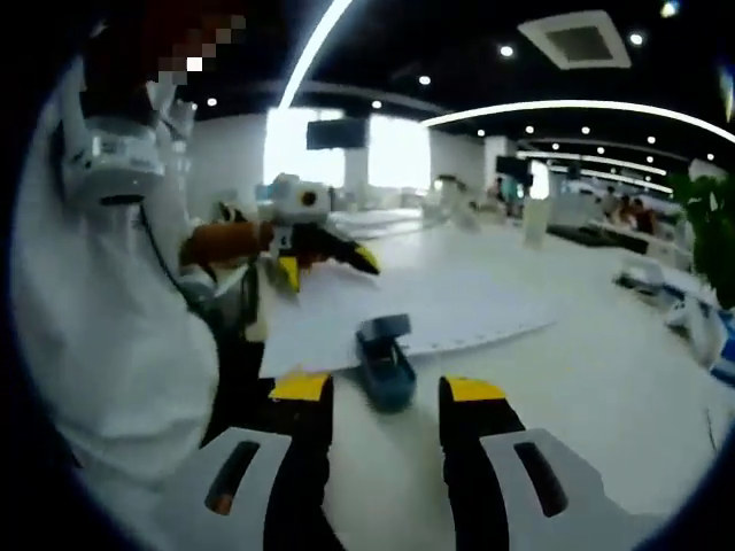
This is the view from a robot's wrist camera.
Prompt: What's the depth of the spot at pixel x=476, y=132 in this frame?
Response: 540.0 centimetres from the camera.

Prompt: Which one is deeper in the image, the spot at pixel x=463, y=243 or the spot at pixel x=317, y=219?
Response: That would be the spot at pixel x=463, y=243.

Prompt: Which is at a greater distance from the camera, the spot at pixel x=526, y=260 or the spot at pixel x=333, y=373?
Response: The spot at pixel x=526, y=260, it's more distant.

Prompt: Which one's further back, the spot at pixel x=322, y=401 or the spot at pixel x=383, y=115?
Response: The spot at pixel x=383, y=115, it's more distant.

